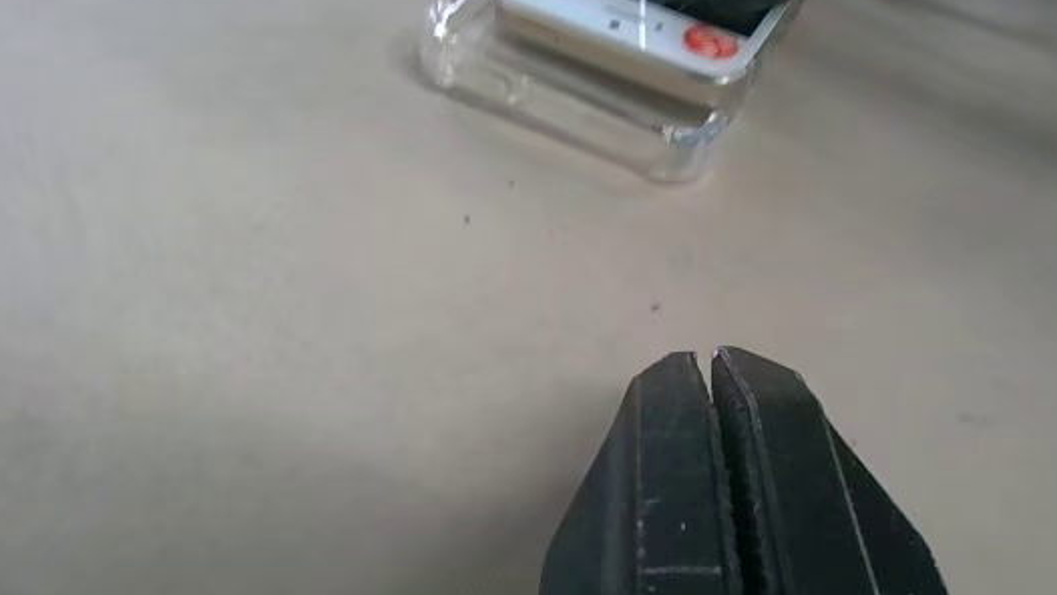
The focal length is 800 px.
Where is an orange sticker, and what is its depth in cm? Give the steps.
Position in the image: (706, 41)
Endpoints: (685, 33), (736, 53)
Size in pixels = sqrt((736 - 685)^2 + (53 - 33)^2) = 55 px
Real size ≈ 1.1 cm
Depth = focal length * real size / size in pixels = 800 * 1.1 / 55 = 16.0 cm
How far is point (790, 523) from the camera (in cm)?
6.3
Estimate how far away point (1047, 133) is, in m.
0.182
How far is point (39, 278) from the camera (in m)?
0.105
